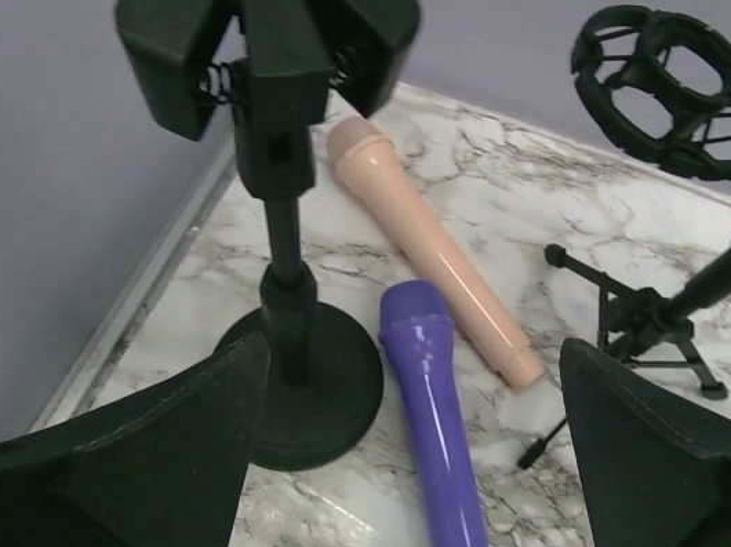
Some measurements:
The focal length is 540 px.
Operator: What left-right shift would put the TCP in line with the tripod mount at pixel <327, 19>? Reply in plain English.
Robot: The left-right offset of the tripod mount at pixel <327, 19> with respect to the end effector is 1.3 cm left.
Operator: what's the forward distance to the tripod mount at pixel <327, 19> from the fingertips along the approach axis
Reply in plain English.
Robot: Counting only the direction the gripper points, the tripod mount at pixel <327, 19> is ahead of the jaw tips by 1.8 cm.
